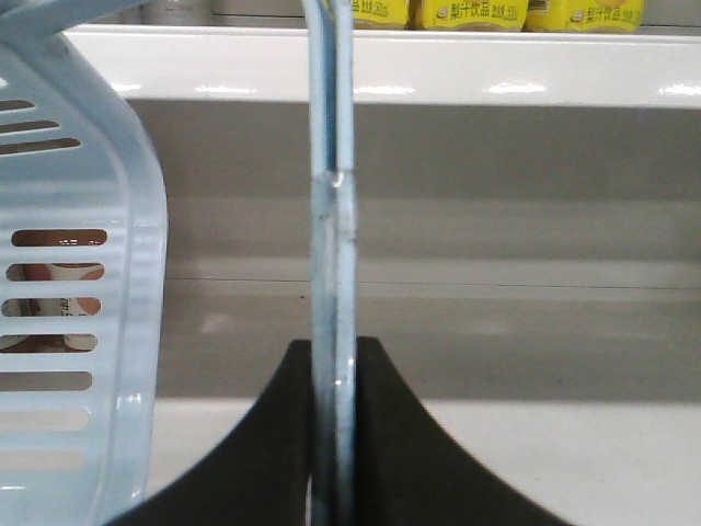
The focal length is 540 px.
Is it the spot at pixel column 41, row 29 or the spot at pixel column 551, row 401 that's farther from the camera?
=> That's the spot at pixel column 551, row 401.
depth of the spot at pixel column 467, row 148 relative to the spot at pixel column 537, row 423, how much more
=> Roughly 81 mm.
does the spot at pixel column 383, row 413 sit further than 190 mm away from the lens
Return a boolean.
=> false
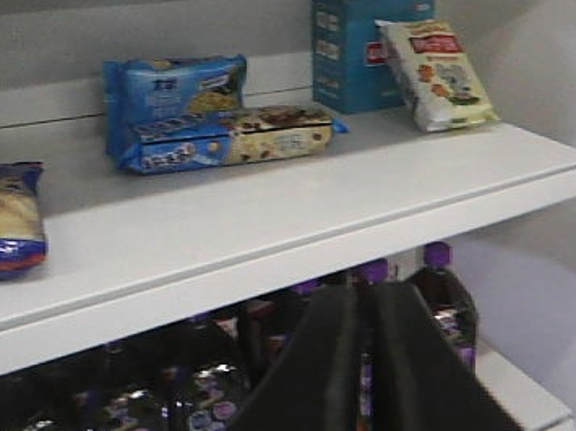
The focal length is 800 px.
Is it the spot at pixel column 326, row 337 or the spot at pixel column 315, row 114 that's farther from the camera?
=> That's the spot at pixel column 315, row 114.
depth of the spot at pixel column 542, row 76 relative to the spot at pixel column 57, row 154, how much more
=> Roughly 225 mm.
does the spot at pixel column 203, row 405 sit further than 1400 mm away from the lens
Return a boolean.
=> false
